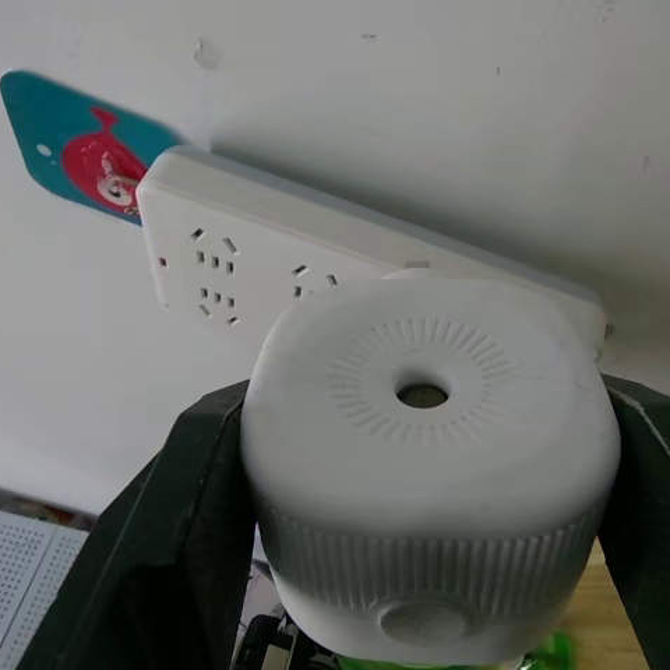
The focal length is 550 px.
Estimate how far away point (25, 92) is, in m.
0.21
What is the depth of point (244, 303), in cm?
23.1
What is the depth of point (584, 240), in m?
0.21
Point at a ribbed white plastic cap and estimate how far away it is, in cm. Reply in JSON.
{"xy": [430, 432], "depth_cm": 7.6}
